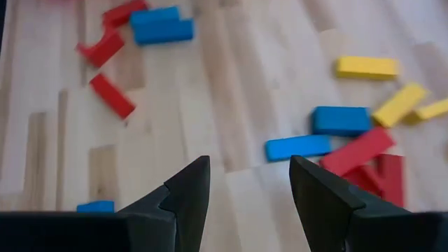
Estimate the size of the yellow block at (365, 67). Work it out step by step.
Real size: about 7.9 cm
Edge pixels: (336, 66), (397, 70)
Size in the image = sqrt((397 - 336)^2 + (70 - 66)^2) = 61 px
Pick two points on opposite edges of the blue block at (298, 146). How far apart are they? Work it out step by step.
Real size: about 7.7 cm
Edge pixels: (266, 151), (330, 143)
Size in the image = sqrt((330 - 266)^2 + (151 - 143)^2) = 64 px
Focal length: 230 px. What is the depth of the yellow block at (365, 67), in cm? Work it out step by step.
Distance = focal length * real size / size in the image = 230 * 7.9 / 61 = 29.8 cm
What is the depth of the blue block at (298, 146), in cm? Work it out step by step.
Distance = focal length * real size / size in the image = 230 * 7.7 / 64 = 27.7 cm
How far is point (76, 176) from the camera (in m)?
0.296
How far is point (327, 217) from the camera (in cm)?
7.1
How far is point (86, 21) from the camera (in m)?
0.376
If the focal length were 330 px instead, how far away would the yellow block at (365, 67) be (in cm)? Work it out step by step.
Distance = focal length * real size / size in the image = 330 * 7.9 / 61 = 42.7 cm
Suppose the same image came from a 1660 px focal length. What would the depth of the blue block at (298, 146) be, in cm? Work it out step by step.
Distance = focal length * real size / size in the image = 1660 * 7.7 / 64 = 199.7 cm
